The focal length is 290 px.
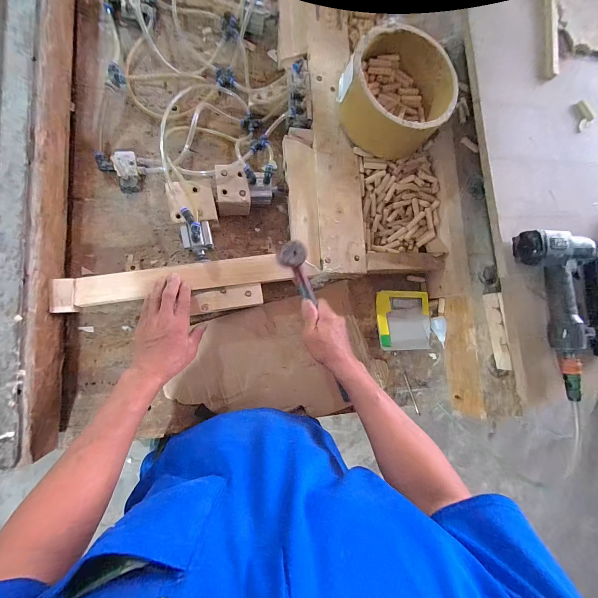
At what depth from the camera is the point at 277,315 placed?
0.627 metres

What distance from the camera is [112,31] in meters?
0.602

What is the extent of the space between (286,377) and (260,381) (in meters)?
0.053

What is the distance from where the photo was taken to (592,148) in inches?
25.00

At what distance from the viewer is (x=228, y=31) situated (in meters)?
0.630

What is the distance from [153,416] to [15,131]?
0.525m

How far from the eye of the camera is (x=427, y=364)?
69.6 cm

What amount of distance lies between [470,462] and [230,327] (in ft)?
5.363

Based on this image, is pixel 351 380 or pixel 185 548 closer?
pixel 185 548

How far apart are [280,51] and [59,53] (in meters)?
0.427

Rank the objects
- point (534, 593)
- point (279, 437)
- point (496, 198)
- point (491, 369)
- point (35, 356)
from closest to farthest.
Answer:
point (534, 593), point (279, 437), point (35, 356), point (496, 198), point (491, 369)

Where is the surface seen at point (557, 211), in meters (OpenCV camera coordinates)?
(0.517, -0.174, 0.585)

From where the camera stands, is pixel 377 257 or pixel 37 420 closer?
pixel 37 420

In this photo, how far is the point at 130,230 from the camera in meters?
0.578

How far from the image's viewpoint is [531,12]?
64.2 centimetres

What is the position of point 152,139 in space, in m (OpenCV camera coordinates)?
(-0.308, -0.335, 0.614)

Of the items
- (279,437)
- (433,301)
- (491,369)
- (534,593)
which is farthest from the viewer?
(433,301)

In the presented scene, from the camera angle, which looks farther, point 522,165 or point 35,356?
point 522,165

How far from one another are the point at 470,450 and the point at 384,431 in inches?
59.44

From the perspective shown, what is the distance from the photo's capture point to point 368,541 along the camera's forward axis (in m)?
0.211

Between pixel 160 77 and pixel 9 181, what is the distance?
0.372 metres

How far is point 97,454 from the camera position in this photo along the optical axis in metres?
0.361

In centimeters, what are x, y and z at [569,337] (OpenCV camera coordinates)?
(48.4, 6.8, 52.4)
